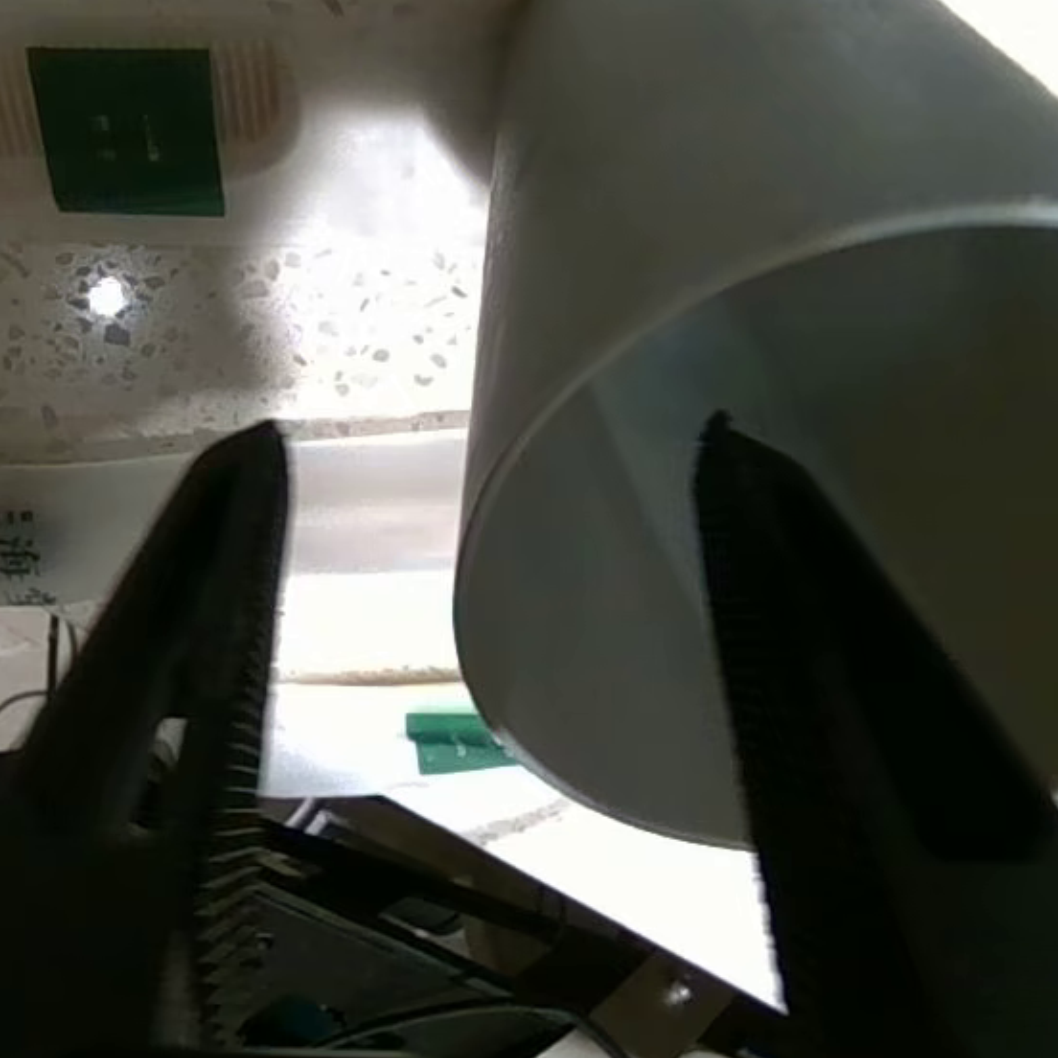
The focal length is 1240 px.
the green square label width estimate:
2.8 centimetres.
